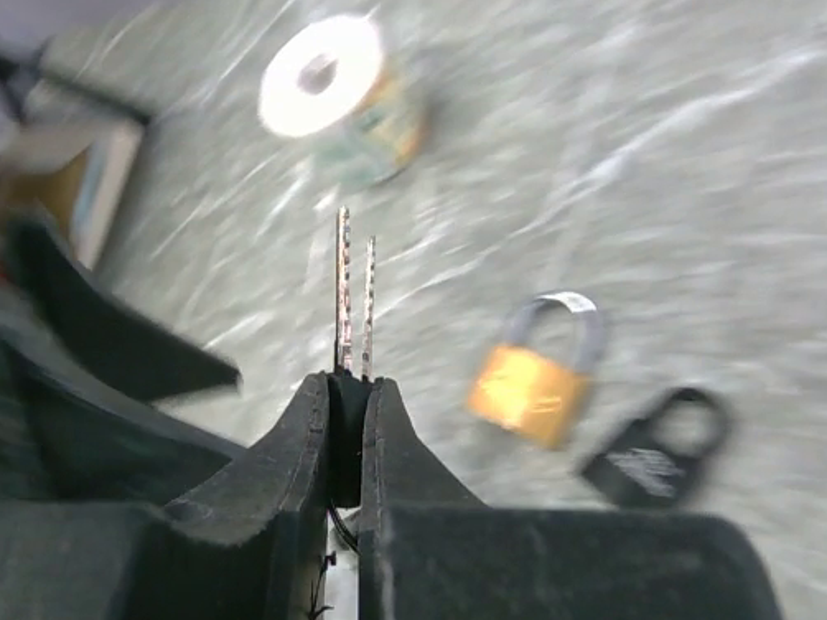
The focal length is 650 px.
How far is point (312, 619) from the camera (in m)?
0.081
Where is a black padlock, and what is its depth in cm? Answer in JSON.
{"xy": [638, 470], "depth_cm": 36.7}
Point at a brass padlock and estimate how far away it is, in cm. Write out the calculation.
Position in the image: (529, 394)
Edges: (510, 429), (578, 293)
Apparent size = √((578 − 510)² + (429 − 293)²) = 152 px
Physical size ≈ 10.5 cm
Depth = focal length × physical size ÷ apparent size = 650 × 10.5 ÷ 152 = 44.9 cm
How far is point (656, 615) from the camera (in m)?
0.030
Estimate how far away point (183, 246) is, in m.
0.629
